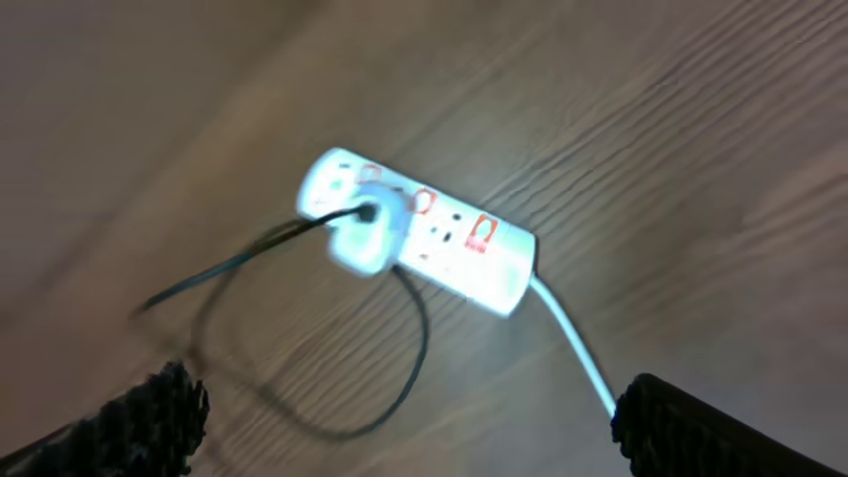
How far is the plug near [365, 241] displaced sideways from the gripper fingers? Give it in centimeters. A rough figure will do. Leave out the unit. Count right as positive. -4
State the lateral offset of the socket near [451, 245] with respect to the gripper tips. Give it in centimeters. A rough figure will do. Leave out the unit. Count right as positive. +2
How much farther forward along the gripper's axis is the socket near [451, 245] than the fingertips? Give it in centimeters. A rough figure will do. Leave out the unit. 23
